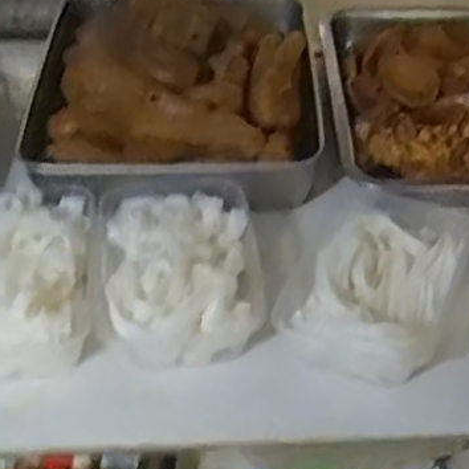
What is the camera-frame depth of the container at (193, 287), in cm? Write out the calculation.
Opposite edges: (183, 192), (183, 367)
Physical size across the view ≈ 12.8 cm
Size in the image = 367 − 192 = 175 px
Focal length ≈ 820 px
Depth = focal length × physical size ÷ size in the image = 820 × 12.8 ÷ 175 = 60.0 cm
